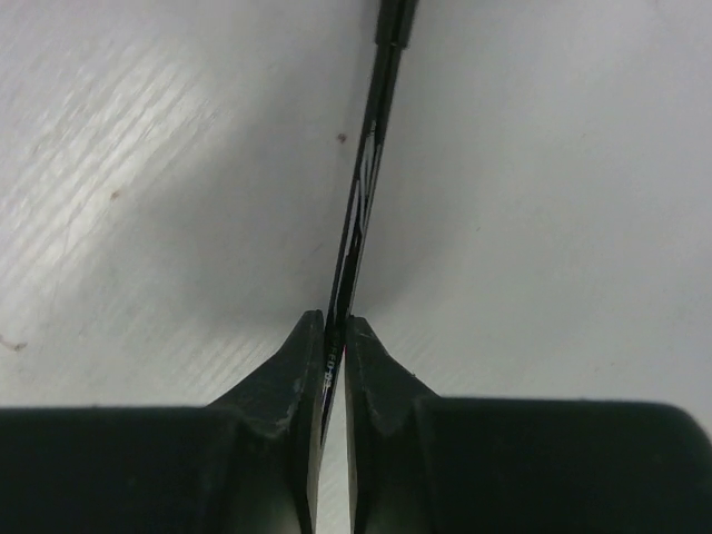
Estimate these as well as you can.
How much depth separates point (691, 154) from point (706, 427)? Report lengths in millimeters.
Answer: From the viewpoint, point (706, 427) is farther than point (691, 154) by approximately 53 millimeters.
What's the distance from my viewpoint to point (273, 50)? Report lengths in millimeters.
Answer: In camera coordinates, point (273, 50) has a depth of 123 millimeters.
Point (422, 292) nearer to the lens than point (111, 76)? True or false?
Answer: false
So how far away from us is point (117, 249) in this picture? Report lengths in millimeters.
Answer: From the viewpoint of this photo, point (117, 249) is 131 millimeters away.
Can you tell how far point (414, 134) is from the camera? Report lengths in millimeters.
Answer: Measured from the camera, point (414, 134) is 139 millimeters away.
How far is it from point (414, 134) over to point (117, 249)? Report lengths in millimeters.
Answer: The straight-line distance between point (414, 134) and point (117, 249) is 90 millimeters.
